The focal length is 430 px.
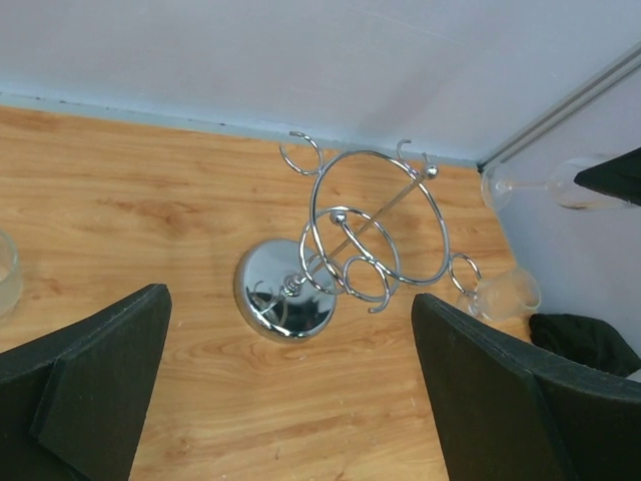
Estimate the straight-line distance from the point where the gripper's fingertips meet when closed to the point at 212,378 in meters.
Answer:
0.39

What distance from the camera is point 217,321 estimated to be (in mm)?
528

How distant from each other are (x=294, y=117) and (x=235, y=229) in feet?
0.78

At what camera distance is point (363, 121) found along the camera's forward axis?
78.0 centimetres

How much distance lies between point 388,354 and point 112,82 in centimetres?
53.6

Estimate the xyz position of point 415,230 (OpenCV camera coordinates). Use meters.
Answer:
(0.166, -0.017, 0.780)

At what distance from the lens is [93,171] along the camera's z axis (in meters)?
0.53

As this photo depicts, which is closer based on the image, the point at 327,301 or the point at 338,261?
the point at 327,301

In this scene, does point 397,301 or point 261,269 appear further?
point 397,301

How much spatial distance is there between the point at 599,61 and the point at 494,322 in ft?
1.61

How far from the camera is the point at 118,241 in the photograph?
20.01 inches

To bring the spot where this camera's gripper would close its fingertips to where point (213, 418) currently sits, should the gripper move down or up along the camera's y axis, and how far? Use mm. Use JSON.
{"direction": "down", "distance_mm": 180}

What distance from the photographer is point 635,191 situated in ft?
1.53

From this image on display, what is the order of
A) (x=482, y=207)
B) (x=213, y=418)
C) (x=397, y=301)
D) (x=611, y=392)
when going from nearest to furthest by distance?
(x=611, y=392) < (x=213, y=418) < (x=397, y=301) < (x=482, y=207)

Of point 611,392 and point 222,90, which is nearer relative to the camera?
point 611,392

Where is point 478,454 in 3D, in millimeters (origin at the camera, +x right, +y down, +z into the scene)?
(35, 48, 98)

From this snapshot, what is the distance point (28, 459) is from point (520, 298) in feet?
2.36

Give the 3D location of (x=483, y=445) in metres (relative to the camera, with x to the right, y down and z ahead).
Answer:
(0.035, 0.045, 0.096)

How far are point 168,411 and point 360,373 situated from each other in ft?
0.85

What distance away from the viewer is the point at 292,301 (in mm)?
570

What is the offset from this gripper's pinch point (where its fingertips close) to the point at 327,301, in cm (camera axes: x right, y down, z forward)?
(1.9, 6.3, 44.9)

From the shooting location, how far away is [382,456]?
0.56m

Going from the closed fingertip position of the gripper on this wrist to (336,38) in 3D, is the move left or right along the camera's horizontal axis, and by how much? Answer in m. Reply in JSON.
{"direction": "right", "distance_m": 0.031}

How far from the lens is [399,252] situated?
738 millimetres

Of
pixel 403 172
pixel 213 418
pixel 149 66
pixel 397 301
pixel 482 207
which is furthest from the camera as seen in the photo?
pixel 482 207

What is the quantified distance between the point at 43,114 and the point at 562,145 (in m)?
0.90

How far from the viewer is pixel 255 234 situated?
611 mm
